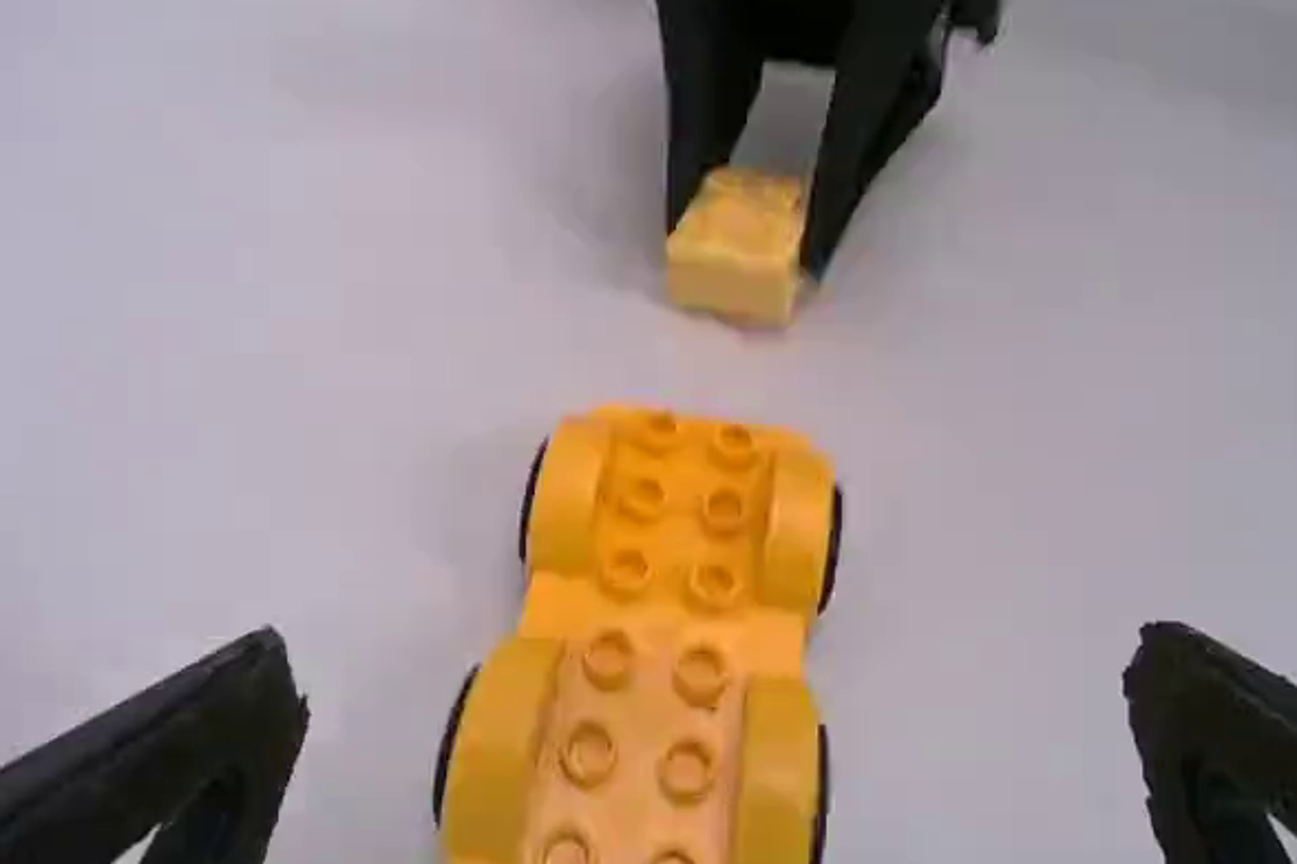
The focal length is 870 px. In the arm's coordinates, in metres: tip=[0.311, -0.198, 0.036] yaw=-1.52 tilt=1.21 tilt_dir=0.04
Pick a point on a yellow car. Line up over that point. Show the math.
Yellow car: pixel (637, 741)
Spot straight below the gripper: (710, 807)
Error right in the image ≈ -0.012 m
Error up in the image ≈ 0.010 m
Image right, in the arm's axes = (cos(yaw), sin(yaw)) = (cos(-1.52), sin(-1.52)) = (0.051, -0.999)
Image up, in the arm's axes = (-sin(yaw), cos(yaw)) = (0.999, 0.051)
Move = error right · image right + error up · image up = -0.012 · (0.051, -0.999) + 0.010 · (0.999, 0.051) = (0.009, 0.012) m
New position = tip + move = (0.311, -0.198) + (0.009, 0.012) = (0.320, -0.186) m
Length of the move = √(0.009² + 0.012²) = 0.015 m
Lined up to begin with (within 0.02 m)? 0.015 < 0.02, so yes
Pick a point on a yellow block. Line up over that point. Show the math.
Yellow block: pixel (730, 253)
Spot straight below the gripper: (710, 807)
Error right in the image ≈ 0.006 m
Error up in the image ≈ 0.128 m
Image right, in the arm's axes = (cos(yaw), sin(yaw)) = (cos(-1.52), sin(-1.52)) = (0.051, -0.999)
Image up, in the arm's axes = (-sin(yaw), cos(yaw)) = (0.999, 0.051)
Move = error right · image right + error up · image up = 0.006 · (0.051, -0.999) + 0.128 · (0.999, 0.051) = (0.128, 0.001) m
New position = tip + move = (0.311, -0.198) + (0.128, 0.001) = (0.439, -0.197) m
Length of the move = √(0.128² + 0.001²) = 0.128 m
Lined up to begin with (within 0.02 m)? 0.128 ≥ 0.02, so no
